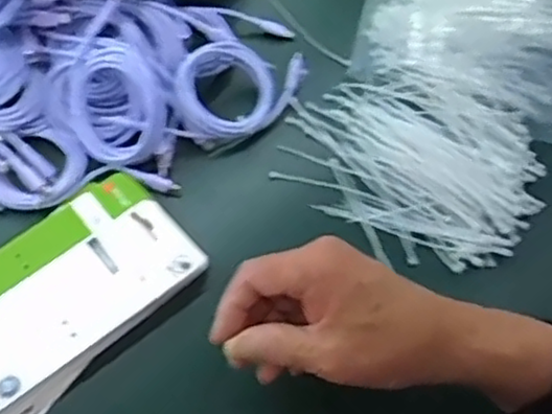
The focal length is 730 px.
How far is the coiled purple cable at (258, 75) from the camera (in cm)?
58.8
